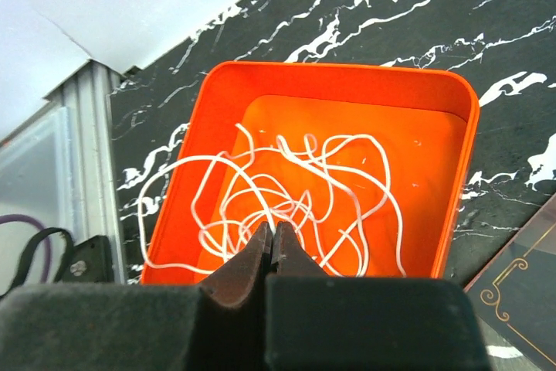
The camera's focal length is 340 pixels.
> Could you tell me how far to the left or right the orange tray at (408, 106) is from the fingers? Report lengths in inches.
right by 4
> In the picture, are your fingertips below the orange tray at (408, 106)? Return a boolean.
true
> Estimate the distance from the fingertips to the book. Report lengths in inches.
6
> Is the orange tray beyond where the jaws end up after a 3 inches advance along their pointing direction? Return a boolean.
true
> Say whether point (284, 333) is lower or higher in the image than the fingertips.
lower
